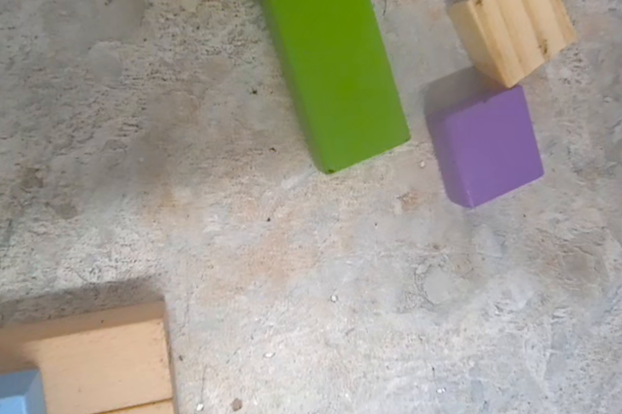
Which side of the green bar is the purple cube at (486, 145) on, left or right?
Right.
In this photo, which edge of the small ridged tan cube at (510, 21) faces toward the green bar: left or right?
Left.
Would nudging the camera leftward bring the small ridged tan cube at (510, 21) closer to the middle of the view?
No.
